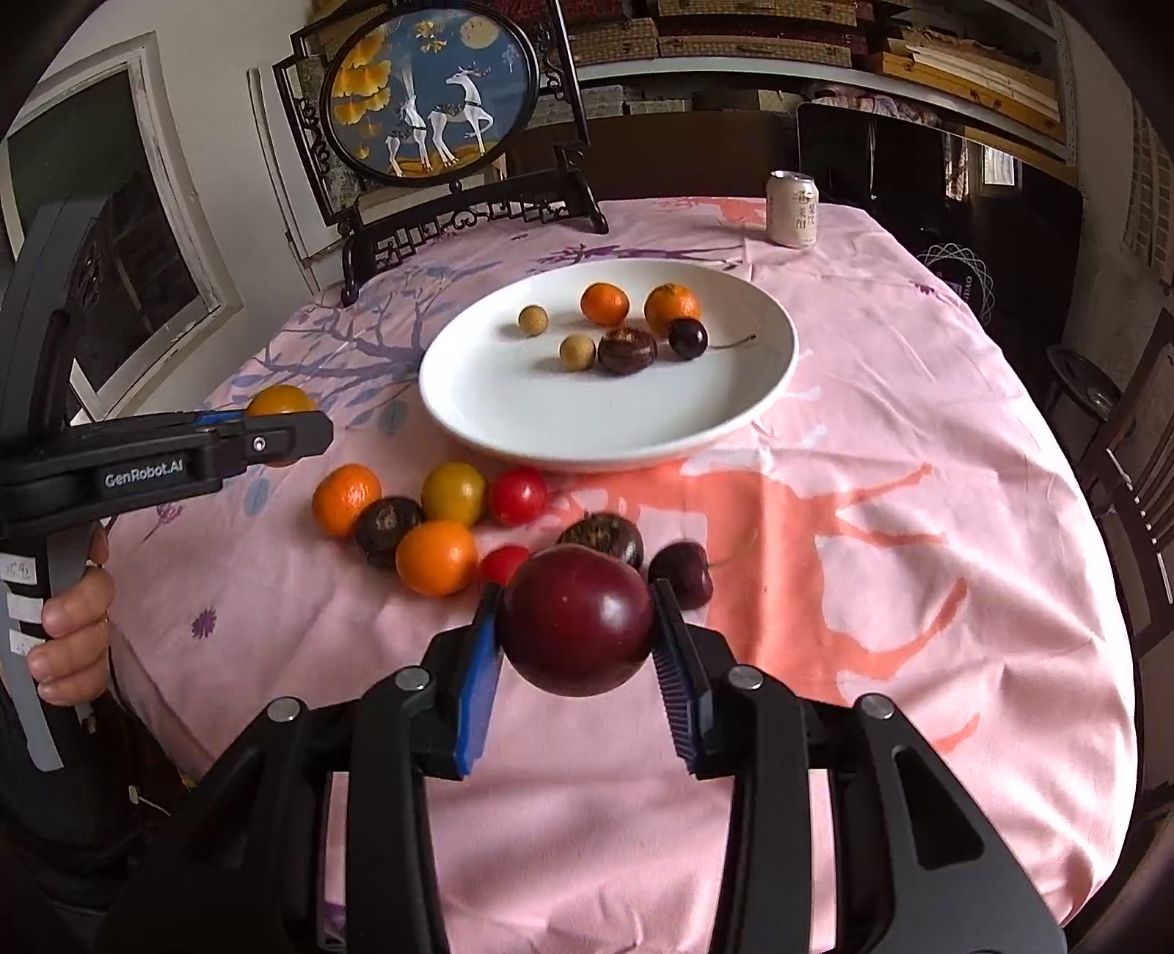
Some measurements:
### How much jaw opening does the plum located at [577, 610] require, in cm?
3.8 centimeters

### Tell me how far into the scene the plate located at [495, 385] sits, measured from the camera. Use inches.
12.2 inches

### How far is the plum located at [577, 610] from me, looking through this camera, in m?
0.098 meters

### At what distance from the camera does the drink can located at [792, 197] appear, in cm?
39.7 centimeters

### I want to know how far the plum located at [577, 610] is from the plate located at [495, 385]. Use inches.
9.4 inches

